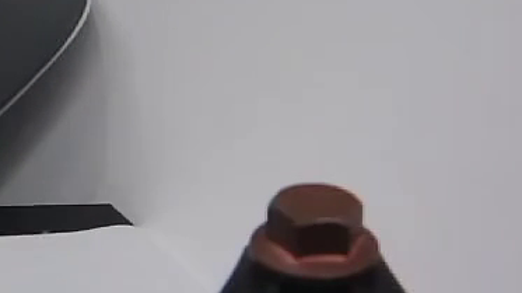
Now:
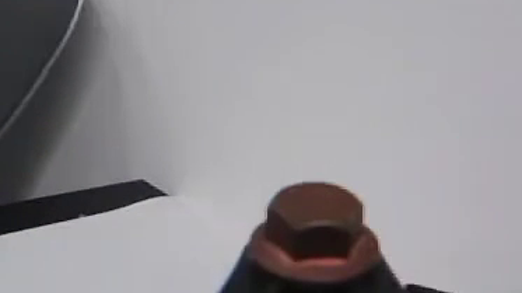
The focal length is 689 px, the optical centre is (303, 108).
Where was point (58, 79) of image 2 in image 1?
[43, 88]
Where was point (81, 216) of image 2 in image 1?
[45, 233]
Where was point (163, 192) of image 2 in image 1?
[127, 220]
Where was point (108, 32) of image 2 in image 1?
[103, 50]
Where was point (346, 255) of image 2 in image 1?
on the gripper
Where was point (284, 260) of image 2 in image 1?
on the gripper
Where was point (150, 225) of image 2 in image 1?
[114, 250]
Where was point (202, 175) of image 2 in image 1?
[174, 207]
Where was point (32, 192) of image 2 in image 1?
out of view
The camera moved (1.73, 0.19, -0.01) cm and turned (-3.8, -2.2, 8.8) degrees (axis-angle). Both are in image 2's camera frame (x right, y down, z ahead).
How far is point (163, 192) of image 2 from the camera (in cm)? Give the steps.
Same point in image 1: (127, 220)
Lens distortion: small
With the camera's turn undone = (127, 220) rotated by (3.8, 2.2, -8.8) degrees = (172, 196)
Disparity in x = 172 - 163 = 9 px, too small to triangulate
Estimated depth ≈ 92.3 cm
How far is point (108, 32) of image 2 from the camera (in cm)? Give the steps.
Same point in image 1: (103, 50)
Lens distortion: small
With the camera's turn undone = (103, 50) rotated by (3.8, 2.2, -8.8) degrees = (120, 34)
Disparity in x = 120 - 108 = 12 px
Pixels from centre = 120 - 303 = -183 px
Depth = (focal length × move right - pixels from centre × move ahead) / disparity = (689 × 1.73 - (-183) × (-0.01)) / 12 = (1191.97 - 1.83) / 12 = 1190.14 / 12 = 99.2 cm
